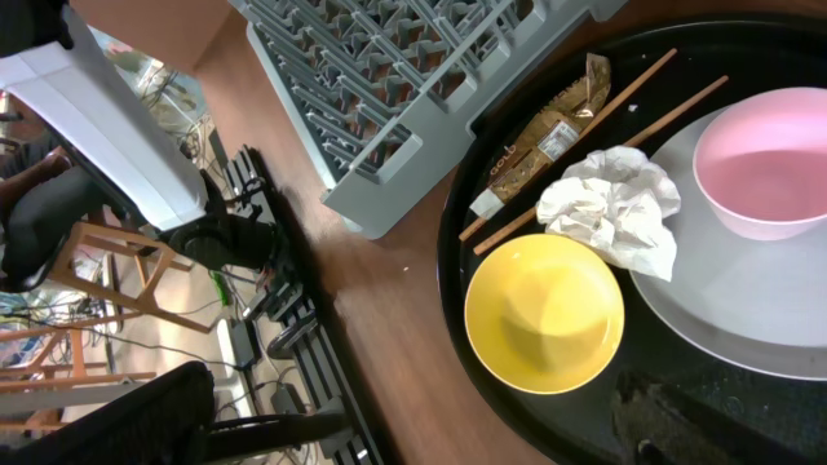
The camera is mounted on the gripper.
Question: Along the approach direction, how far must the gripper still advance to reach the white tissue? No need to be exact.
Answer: Approximately 21 centimetres.

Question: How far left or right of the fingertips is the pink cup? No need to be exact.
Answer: 23 centimetres right.

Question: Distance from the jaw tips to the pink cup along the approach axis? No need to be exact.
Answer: Approximately 19 centimetres.

